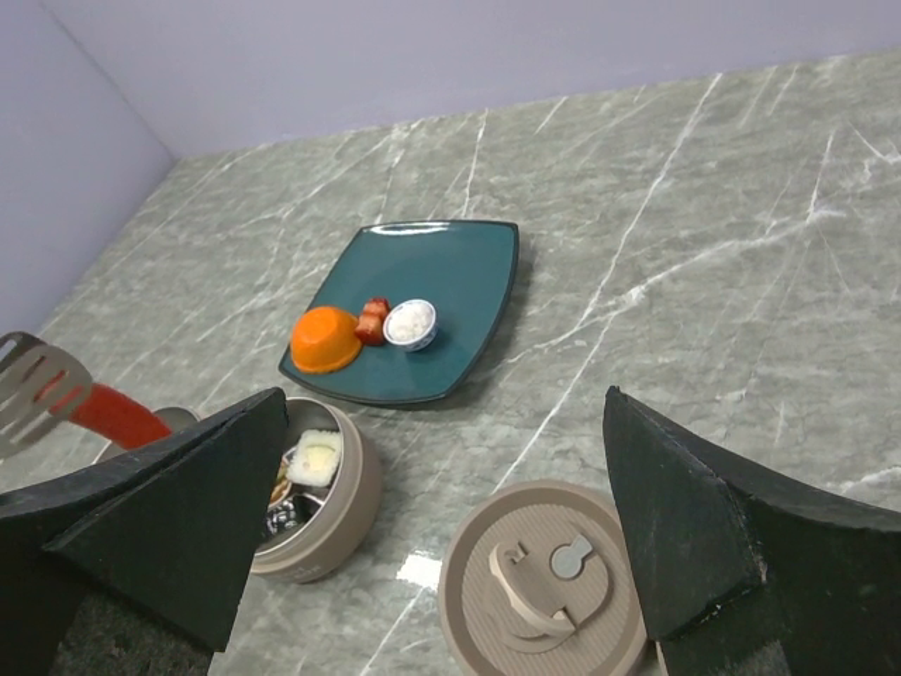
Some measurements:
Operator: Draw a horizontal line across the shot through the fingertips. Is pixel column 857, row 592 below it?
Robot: yes
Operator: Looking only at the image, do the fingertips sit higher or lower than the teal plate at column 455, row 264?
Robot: lower
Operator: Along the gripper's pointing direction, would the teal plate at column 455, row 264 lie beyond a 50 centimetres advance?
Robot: no
